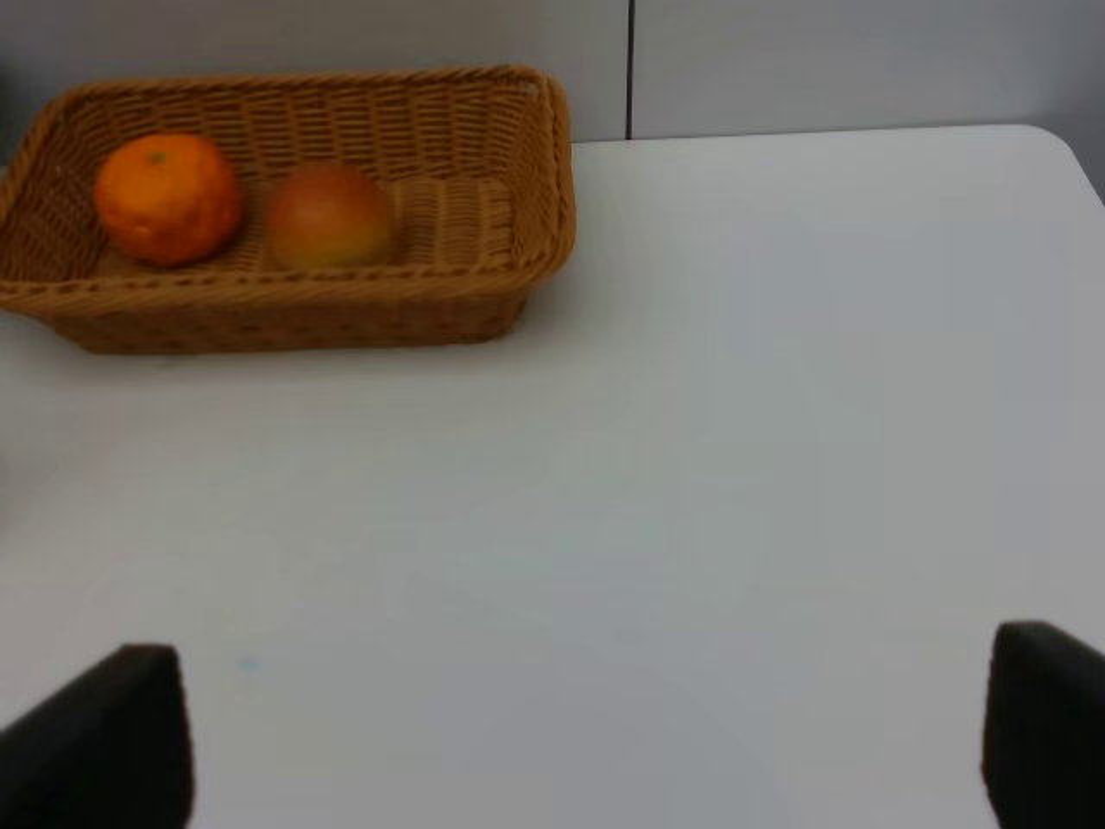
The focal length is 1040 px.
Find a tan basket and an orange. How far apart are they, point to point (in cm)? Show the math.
Tan basket: pixel (467, 147), depth: about 59.4 cm
Orange: pixel (166, 197), depth: about 52.0 cm
Difference across the image: about 15.0 cm
Depth difference = 59.4 - 52.0 = 7.4 cm
Total distance = sqrt(difference across the image^2 + depth difference^2) = sqrt(15.0^2 + 7.4^2) = 16.7 cm
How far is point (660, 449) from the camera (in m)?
0.473
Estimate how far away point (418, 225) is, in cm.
57.7
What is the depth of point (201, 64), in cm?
59.5
